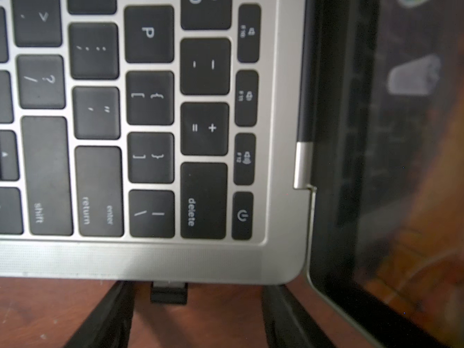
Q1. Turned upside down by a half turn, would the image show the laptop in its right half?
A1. Yes.

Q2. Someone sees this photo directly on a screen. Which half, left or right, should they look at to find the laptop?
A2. Left.

